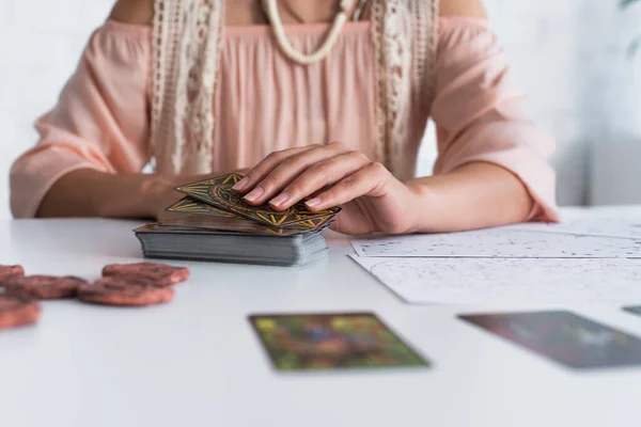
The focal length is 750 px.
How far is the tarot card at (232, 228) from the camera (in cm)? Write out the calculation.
Opposite edges: (136, 227), (310, 231)
True size ≈ 16.6 cm
Size in pixels = sqrt((310 - 136)^2 + (231 - 227)^2) = 174 px
Distance from the camera = focal length * true size / size in pixels = 750 * 16.6 / 174 = 71.6 cm
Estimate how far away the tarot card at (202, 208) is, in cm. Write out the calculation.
Opposite edges: (166, 209), (237, 216)
True size ≈ 7.2 cm
Size in pixels = sqrt((237 - 166)^2 + (216 - 209)^2) = 71 px
Distance from the camera = focal length * true size / size in pixels = 750 * 7.2 / 71 = 76.1 cm
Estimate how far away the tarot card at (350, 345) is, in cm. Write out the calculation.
Opposite edges: (248, 317), (429, 365)
True size ≈ 10.8 cm
Size in pixels = sqrt((429 - 248)^2 + (365 - 317)^2) = 187 px
Distance from the camera = focal length * true size / size in pixels = 750 * 10.8 / 187 = 43.3 cm
